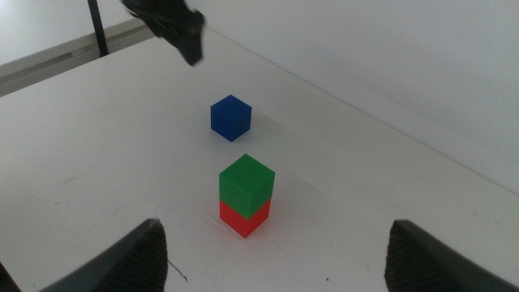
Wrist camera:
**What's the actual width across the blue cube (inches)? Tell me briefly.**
3.0 inches wide.

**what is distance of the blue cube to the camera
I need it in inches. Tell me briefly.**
The camera is 23.6 inches from the blue cube.

